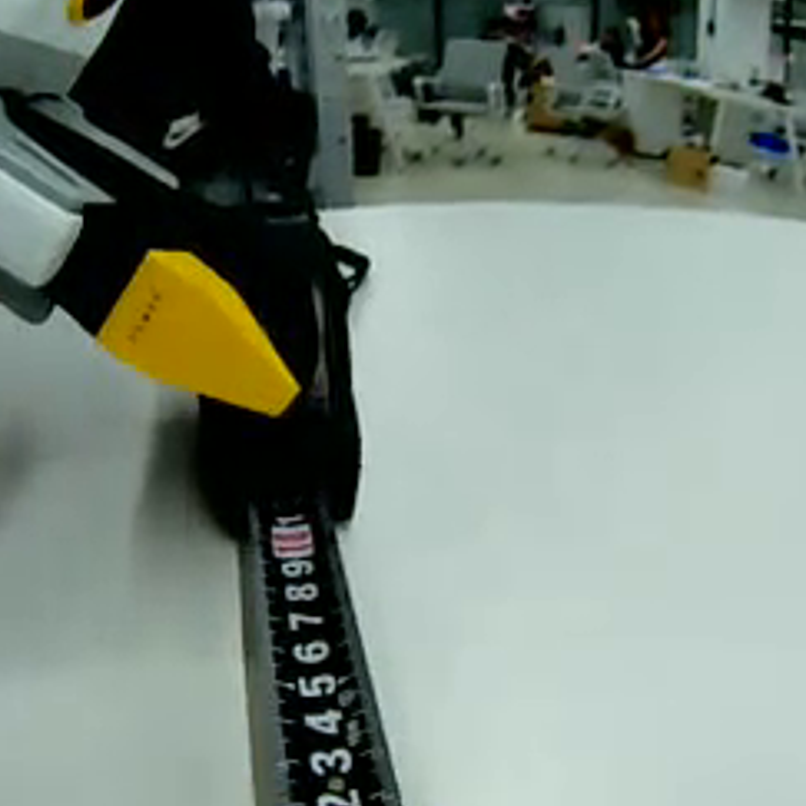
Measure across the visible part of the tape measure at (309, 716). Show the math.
True size ≈ 2.5 cm
Edges: (256, 726), (377, 704)
Apparent size = √((377 − 256)² + (726 − 704)²) = 123 px
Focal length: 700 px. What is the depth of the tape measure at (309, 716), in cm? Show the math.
Distance from the camera = focal length × true size / apparent size = 700 × 2.5 / 123 = 14.2 cm
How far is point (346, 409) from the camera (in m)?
0.200
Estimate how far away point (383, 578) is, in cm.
19.4
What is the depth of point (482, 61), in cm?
428.3
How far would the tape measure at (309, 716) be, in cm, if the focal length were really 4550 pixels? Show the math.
Distance from the camera = focal length × true size / apparent size = 4550 × 2.5 / 123 = 92.5 cm
